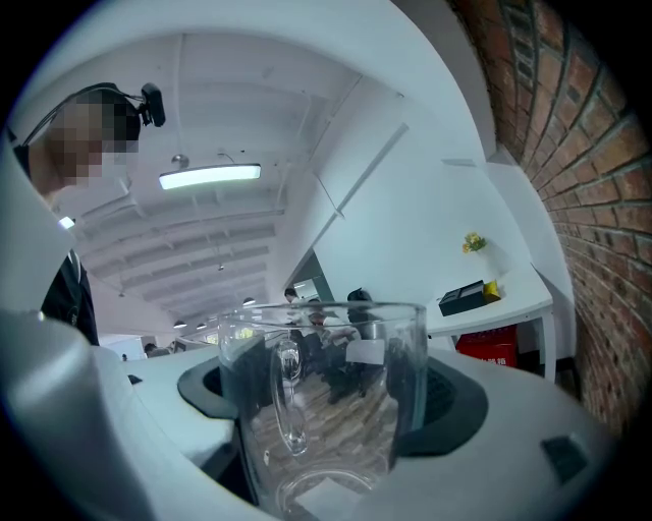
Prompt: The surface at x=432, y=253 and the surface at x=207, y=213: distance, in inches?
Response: 134.6

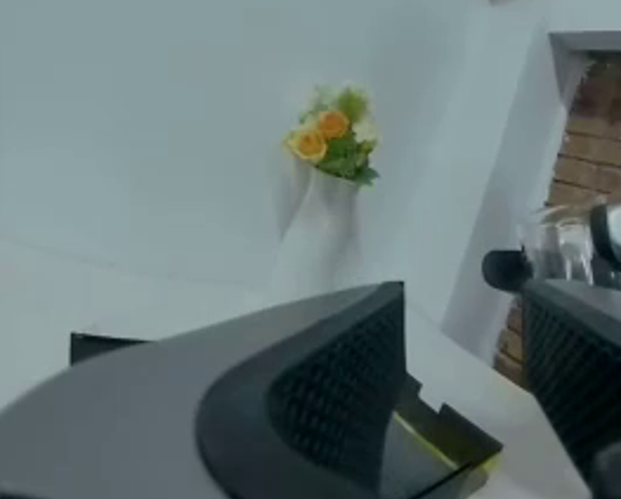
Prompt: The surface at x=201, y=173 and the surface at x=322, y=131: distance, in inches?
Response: 8.3

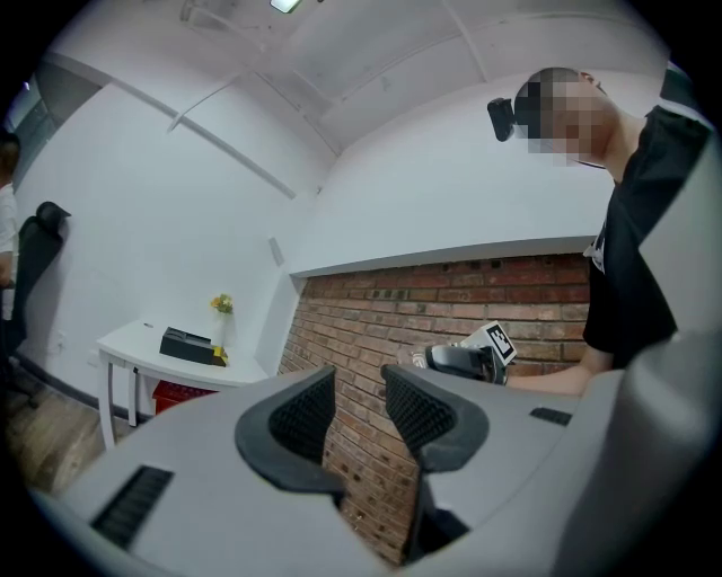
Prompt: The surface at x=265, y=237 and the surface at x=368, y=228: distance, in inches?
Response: 35.1

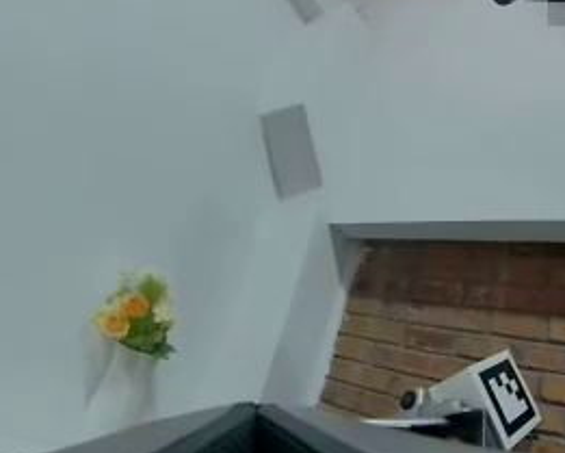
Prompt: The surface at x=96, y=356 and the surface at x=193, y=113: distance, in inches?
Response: 20.9

